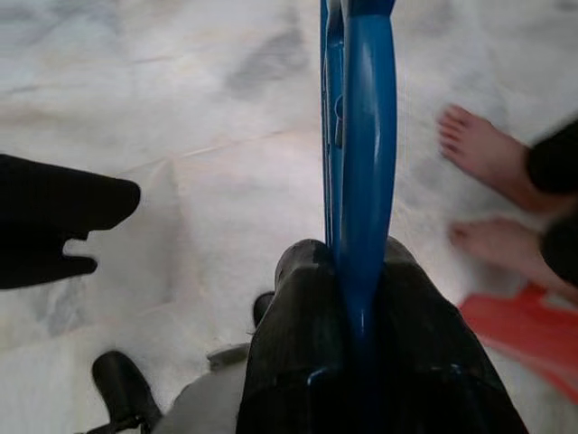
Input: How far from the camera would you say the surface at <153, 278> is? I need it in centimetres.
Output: Approximately 61.2 centimetres
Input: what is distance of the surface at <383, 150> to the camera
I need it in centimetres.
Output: Approximately 6.3 centimetres
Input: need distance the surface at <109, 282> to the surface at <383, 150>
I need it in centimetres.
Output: Approximately 64.9 centimetres
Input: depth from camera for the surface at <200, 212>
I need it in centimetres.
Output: Approximately 62.4 centimetres
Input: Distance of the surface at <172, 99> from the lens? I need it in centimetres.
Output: Approximately 64.2 centimetres
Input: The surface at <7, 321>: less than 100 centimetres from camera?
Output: Yep
